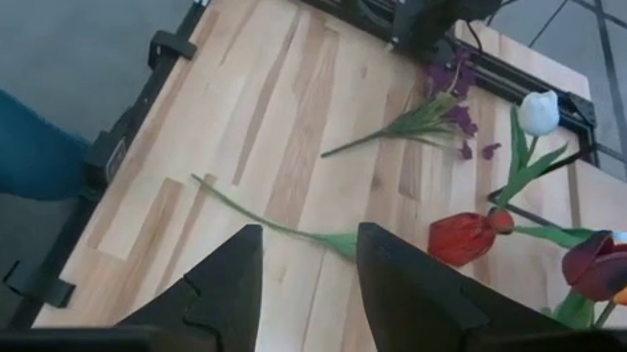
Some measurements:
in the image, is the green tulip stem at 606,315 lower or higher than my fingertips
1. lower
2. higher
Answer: 1
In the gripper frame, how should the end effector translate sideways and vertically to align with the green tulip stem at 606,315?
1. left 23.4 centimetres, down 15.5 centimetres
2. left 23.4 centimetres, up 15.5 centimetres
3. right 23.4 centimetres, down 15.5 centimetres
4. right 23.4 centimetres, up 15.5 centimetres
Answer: 3
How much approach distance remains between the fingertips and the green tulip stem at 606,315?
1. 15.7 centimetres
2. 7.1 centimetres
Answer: 1
